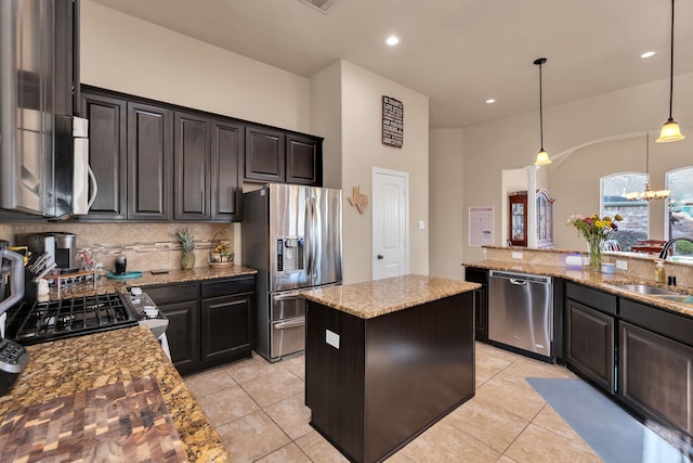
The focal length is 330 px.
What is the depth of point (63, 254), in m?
2.60
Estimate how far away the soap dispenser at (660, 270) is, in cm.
268.4
